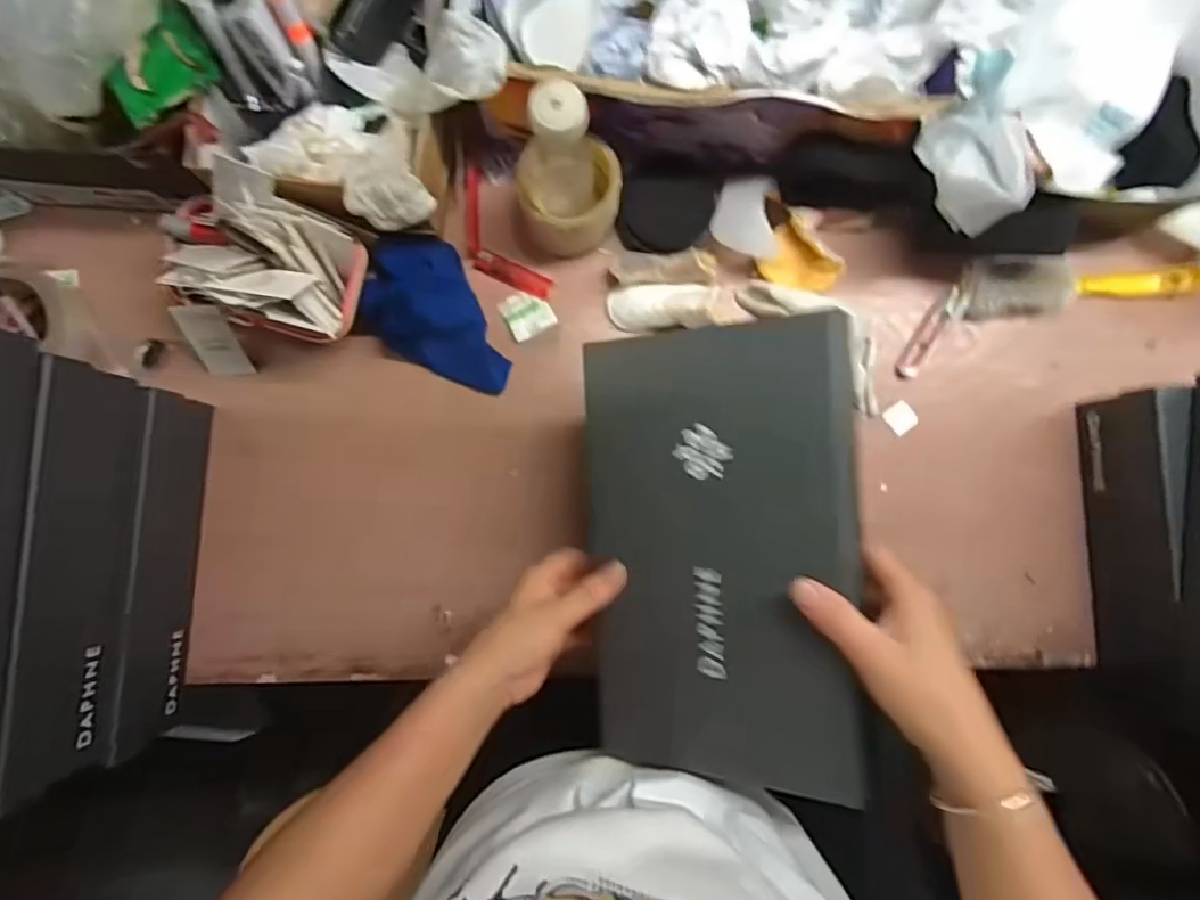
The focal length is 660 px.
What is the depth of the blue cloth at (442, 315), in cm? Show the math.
Opposite edges: (433, 236), (434, 374)
Actual span ≈ 12.9 cm
Apparent span = √((434 - 433)² + (374 - 236)²) = 138 px
Depth = focal length × actual span / apparent span = 660 × 12.9 / 138 = 61.7 cm
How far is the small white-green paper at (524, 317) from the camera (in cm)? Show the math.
Opposite edges: (515, 292), (539, 335)
Actual span ≈ 4.7 cm
Apparent span = √((539 - 515)² + (335 - 292)²) = 49 px
Depth = focal length × actual span / apparent span = 660 × 4.7 / 49 = 63.3 cm
